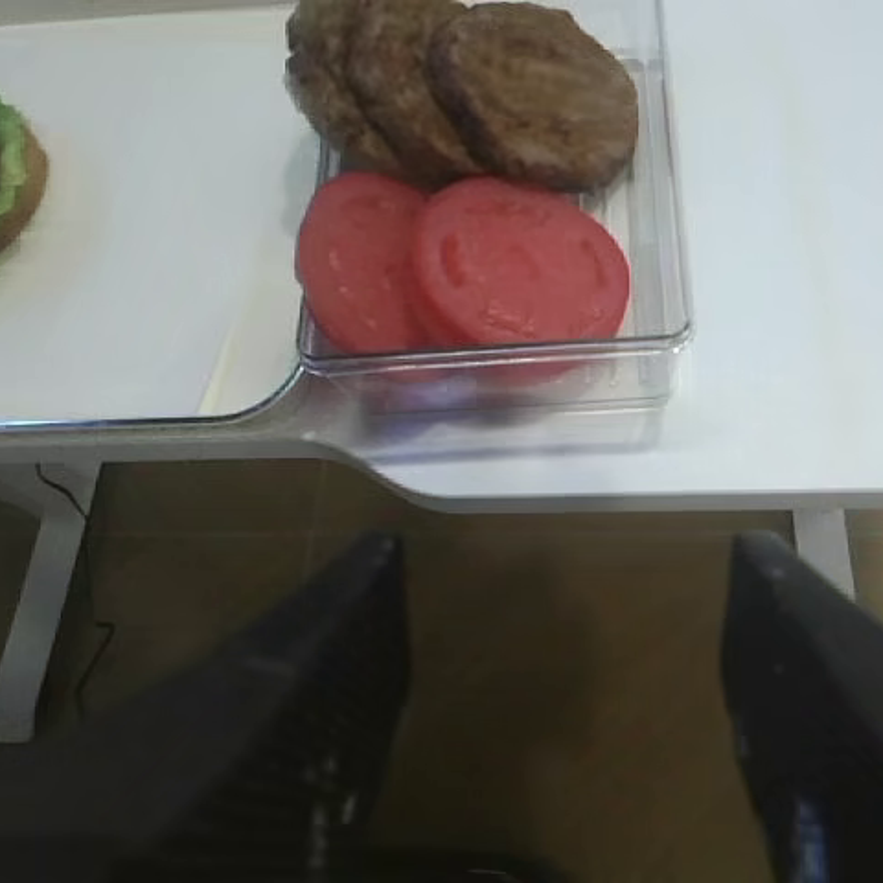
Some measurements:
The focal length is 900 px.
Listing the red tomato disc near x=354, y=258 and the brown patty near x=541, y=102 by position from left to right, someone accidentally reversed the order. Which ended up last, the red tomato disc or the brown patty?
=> The red tomato disc
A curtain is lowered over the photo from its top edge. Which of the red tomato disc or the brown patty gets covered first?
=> The brown patty
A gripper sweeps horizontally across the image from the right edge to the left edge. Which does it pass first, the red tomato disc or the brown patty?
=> The brown patty
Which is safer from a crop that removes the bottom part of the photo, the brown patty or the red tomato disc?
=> The brown patty
